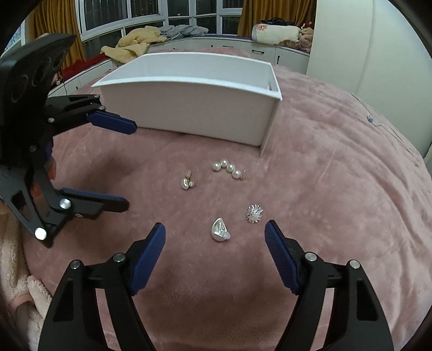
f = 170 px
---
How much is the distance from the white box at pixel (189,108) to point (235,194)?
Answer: 132 millimetres
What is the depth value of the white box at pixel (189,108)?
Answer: 214 millimetres
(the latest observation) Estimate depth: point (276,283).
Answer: 133 millimetres
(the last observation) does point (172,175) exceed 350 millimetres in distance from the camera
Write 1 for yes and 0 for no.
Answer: 0
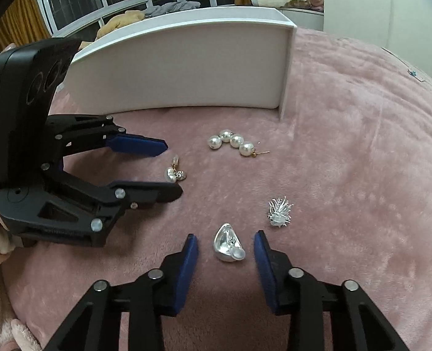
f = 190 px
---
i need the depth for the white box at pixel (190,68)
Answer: 158 millimetres
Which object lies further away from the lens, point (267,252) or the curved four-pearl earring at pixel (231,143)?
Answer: The curved four-pearl earring at pixel (231,143)
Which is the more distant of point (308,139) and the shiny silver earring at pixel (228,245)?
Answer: Point (308,139)
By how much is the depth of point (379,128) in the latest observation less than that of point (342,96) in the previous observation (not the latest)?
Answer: 246 millimetres
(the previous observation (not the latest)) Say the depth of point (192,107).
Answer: 211 millimetres
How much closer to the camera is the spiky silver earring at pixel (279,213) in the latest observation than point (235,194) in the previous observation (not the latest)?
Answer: 81 millimetres
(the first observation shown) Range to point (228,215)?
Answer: 182 millimetres
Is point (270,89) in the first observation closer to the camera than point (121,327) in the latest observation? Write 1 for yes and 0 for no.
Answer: 0
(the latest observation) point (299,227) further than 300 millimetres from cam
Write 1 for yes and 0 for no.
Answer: 0
